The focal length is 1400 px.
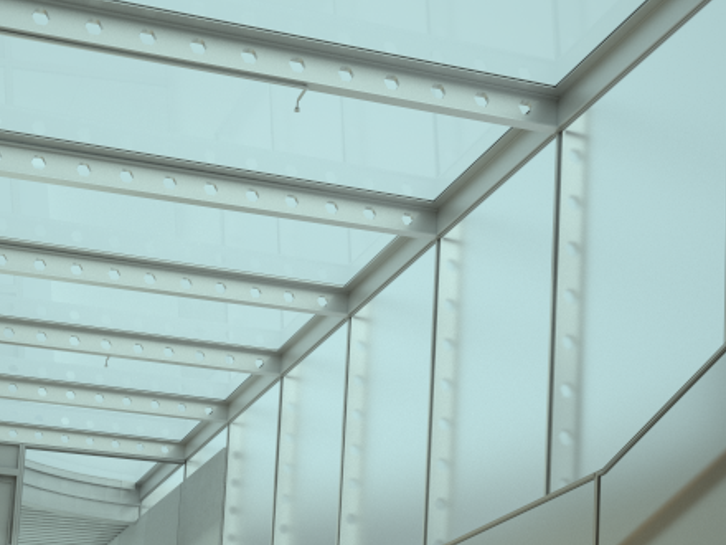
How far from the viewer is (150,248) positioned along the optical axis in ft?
38.1

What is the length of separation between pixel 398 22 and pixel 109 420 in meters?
8.36

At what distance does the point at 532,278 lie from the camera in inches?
370

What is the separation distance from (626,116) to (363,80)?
154cm

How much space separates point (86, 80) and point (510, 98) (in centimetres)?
260

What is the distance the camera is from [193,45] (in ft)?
29.2

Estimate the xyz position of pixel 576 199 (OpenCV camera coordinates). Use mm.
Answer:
(1276, -395, 9097)

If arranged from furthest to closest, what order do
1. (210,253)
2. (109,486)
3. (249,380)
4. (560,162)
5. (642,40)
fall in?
(109,486)
(249,380)
(210,253)
(560,162)
(642,40)

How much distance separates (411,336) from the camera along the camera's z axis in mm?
11053

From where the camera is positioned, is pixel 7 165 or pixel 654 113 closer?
pixel 654 113

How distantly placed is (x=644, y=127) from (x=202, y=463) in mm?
8716

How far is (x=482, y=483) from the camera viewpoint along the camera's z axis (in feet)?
30.7

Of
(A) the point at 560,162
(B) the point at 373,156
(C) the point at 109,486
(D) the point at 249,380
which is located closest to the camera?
(A) the point at 560,162

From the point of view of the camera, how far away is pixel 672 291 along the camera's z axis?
25.7 ft

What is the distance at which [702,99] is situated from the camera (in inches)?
317

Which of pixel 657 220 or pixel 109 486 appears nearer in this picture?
pixel 657 220

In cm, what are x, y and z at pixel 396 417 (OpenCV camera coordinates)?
(27, 107, 1098)

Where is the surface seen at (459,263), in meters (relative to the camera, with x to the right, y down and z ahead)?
(0.68, -0.04, 10.52)

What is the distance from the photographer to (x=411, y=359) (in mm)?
10959

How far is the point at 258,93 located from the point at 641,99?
2345mm

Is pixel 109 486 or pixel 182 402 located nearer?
pixel 182 402

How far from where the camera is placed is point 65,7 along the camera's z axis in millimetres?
8454

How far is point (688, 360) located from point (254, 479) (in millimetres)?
7262
